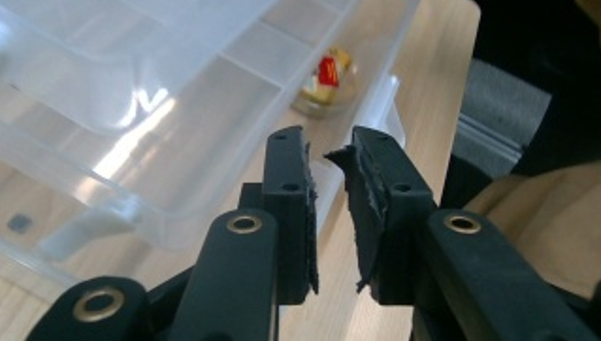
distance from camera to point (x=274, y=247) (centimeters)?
I'd estimate 7.0 cm.
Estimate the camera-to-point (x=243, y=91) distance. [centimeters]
34.7 cm, roughly.
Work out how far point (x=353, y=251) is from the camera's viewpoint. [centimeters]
I'd say 29.3 cm.
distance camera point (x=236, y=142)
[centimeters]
Approximately 31.7 cm.
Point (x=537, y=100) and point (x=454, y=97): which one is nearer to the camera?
Point (x=454, y=97) is nearer.
